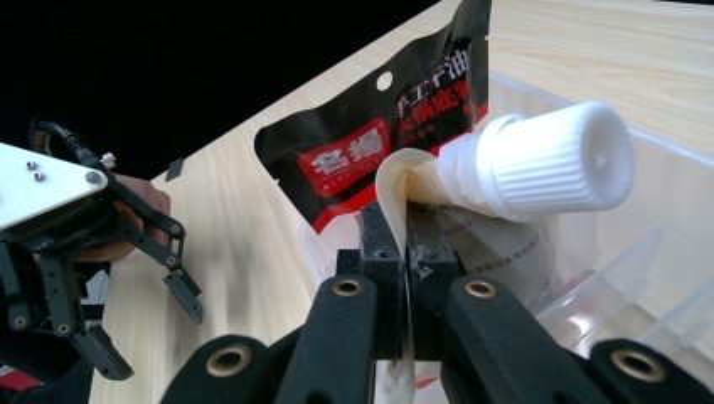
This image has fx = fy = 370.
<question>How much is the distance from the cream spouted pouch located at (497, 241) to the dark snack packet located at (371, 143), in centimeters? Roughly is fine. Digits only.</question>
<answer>8</answer>
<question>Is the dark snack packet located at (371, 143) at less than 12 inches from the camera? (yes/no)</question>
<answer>yes</answer>
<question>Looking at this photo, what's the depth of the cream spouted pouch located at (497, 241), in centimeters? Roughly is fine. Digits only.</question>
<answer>11</answer>
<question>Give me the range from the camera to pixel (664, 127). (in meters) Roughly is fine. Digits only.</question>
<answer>0.25</answer>
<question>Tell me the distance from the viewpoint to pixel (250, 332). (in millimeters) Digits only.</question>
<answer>264</answer>
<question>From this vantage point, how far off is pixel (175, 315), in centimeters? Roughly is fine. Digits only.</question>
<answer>31</answer>
